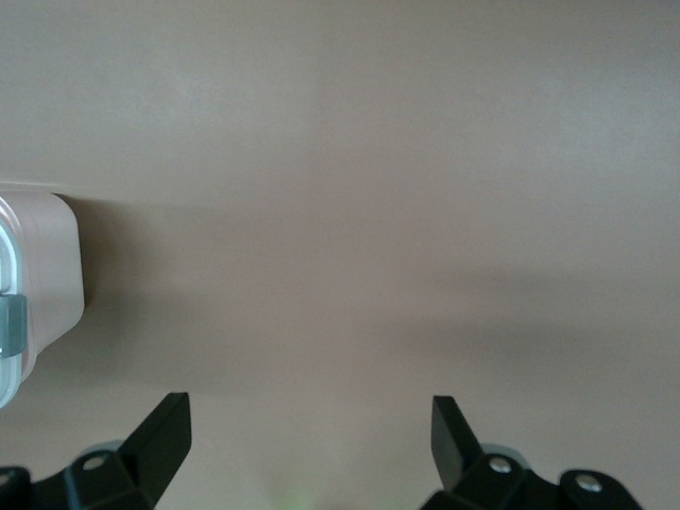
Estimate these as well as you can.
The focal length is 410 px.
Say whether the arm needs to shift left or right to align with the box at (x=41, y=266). left
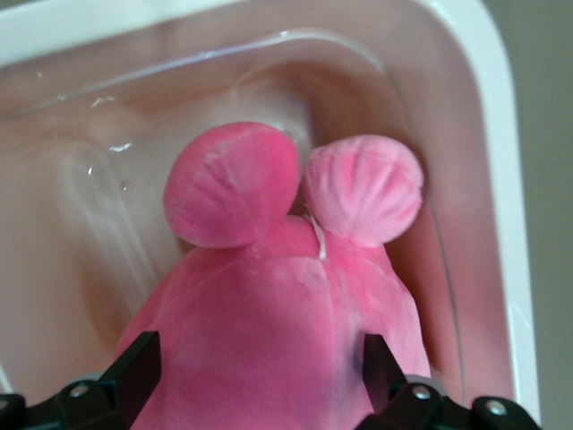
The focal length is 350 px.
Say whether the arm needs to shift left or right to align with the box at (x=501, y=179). right
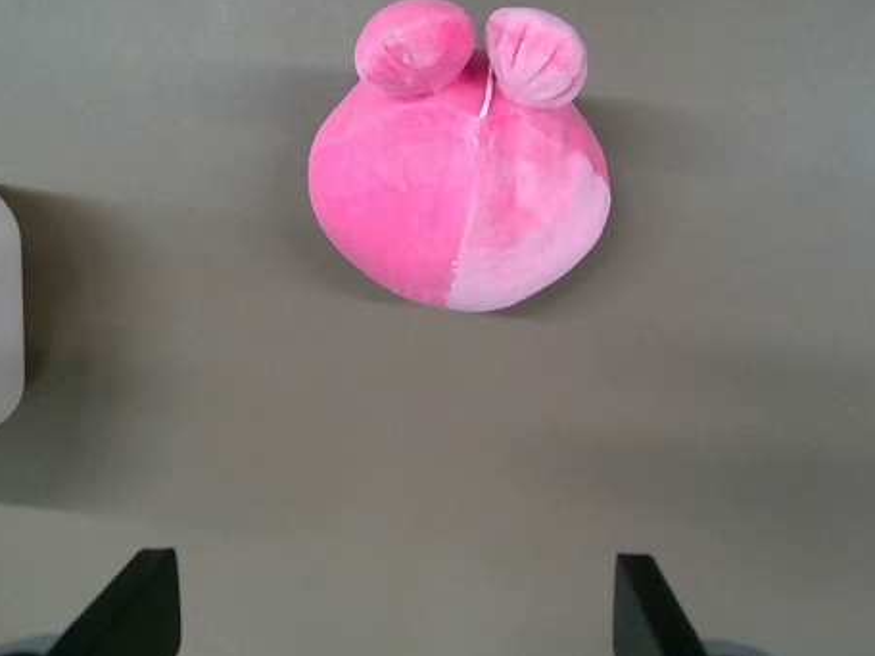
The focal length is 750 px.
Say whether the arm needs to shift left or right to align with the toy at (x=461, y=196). right
